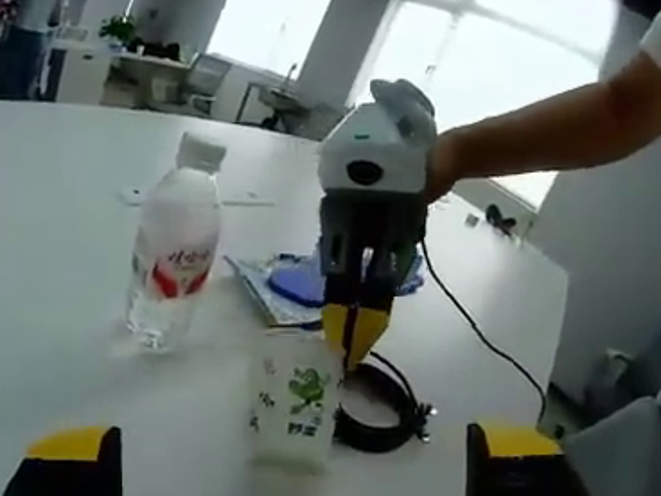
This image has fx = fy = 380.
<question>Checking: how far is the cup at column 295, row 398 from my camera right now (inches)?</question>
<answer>8.6 inches</answer>
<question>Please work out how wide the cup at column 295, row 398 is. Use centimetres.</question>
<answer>5.2 centimetres</answer>
